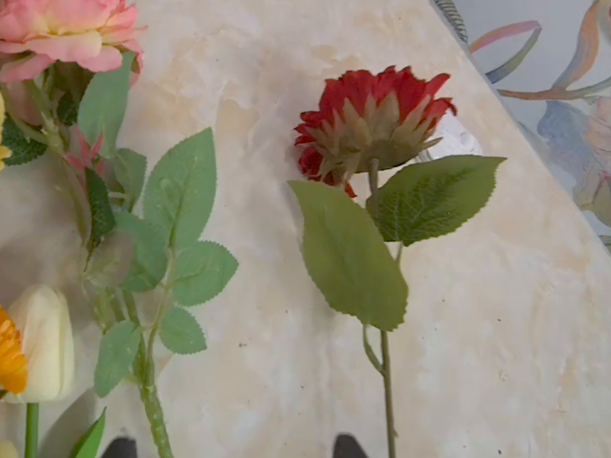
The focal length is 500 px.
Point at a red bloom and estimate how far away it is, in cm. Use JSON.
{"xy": [375, 118], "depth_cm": 29.2}
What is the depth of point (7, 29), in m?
0.210
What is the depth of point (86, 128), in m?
0.228
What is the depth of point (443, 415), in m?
0.331
